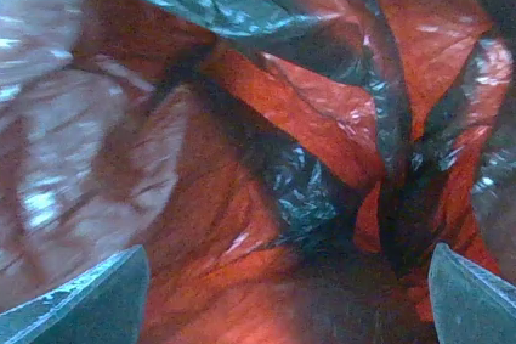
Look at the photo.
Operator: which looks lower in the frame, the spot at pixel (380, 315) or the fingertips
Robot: the spot at pixel (380, 315)
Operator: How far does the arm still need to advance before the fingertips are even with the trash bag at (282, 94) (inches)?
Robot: 6 in
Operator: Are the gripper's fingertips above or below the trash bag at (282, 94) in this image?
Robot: below
